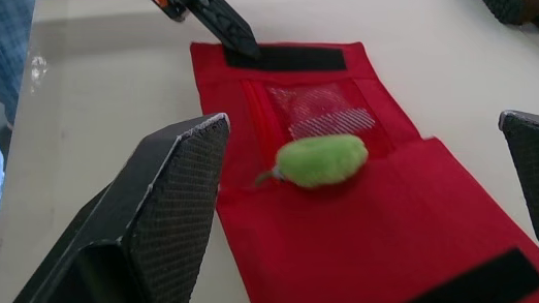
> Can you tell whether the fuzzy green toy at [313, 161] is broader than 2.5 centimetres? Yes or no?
Yes
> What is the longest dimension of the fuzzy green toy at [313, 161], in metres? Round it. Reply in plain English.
The longest side of the fuzzy green toy at [313, 161] is approximately 0.07 metres.
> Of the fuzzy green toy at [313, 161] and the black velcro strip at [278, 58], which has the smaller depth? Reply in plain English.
Of the fuzzy green toy at [313, 161] and the black velcro strip at [278, 58], the lower depth value goes to the fuzzy green toy.
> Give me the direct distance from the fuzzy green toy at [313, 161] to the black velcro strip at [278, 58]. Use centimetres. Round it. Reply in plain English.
Measured in 3D, the distance from the fuzzy green toy at [313, 161] to the black velcro strip at [278, 58] is 15 centimetres.
